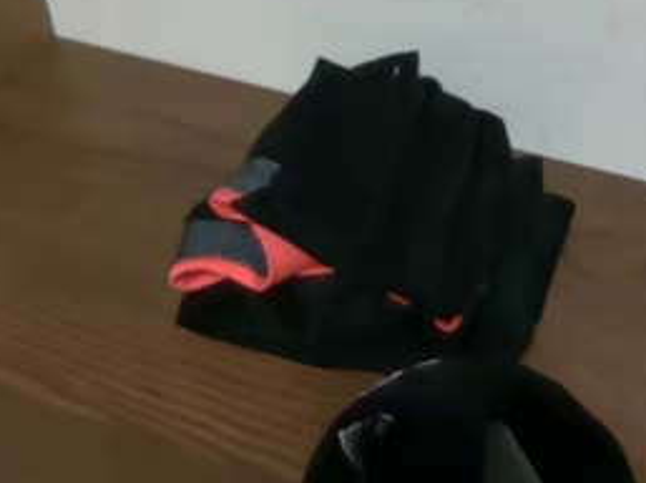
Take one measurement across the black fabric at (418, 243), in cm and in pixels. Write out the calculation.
Physical size: about 20.7 cm
Opposite edges: (271, 177), (544, 300)
Size in the image = sqrt((544 - 271)^2 + (300 - 177)^2) = 299 px
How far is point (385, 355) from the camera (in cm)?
53.4
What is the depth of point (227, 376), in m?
0.531
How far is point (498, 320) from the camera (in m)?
0.538
